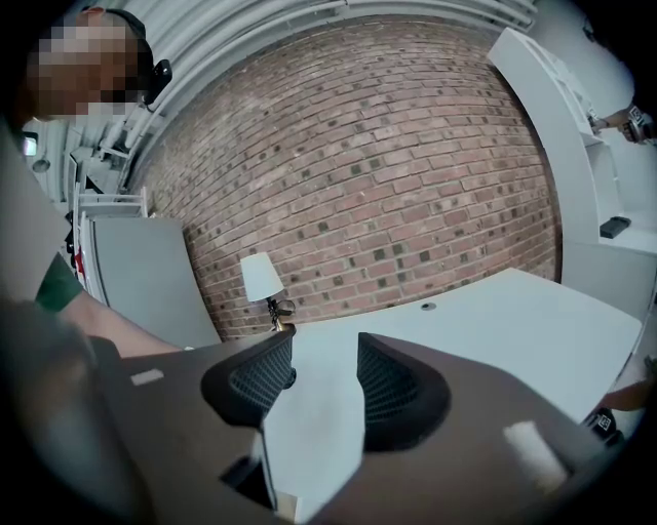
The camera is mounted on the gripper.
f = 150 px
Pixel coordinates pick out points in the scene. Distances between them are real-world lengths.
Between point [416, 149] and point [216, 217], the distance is 98.6 cm.
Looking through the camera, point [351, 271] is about 61.8 cm away.
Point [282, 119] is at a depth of 56.5 cm.
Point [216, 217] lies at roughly 71.6 cm from the camera.
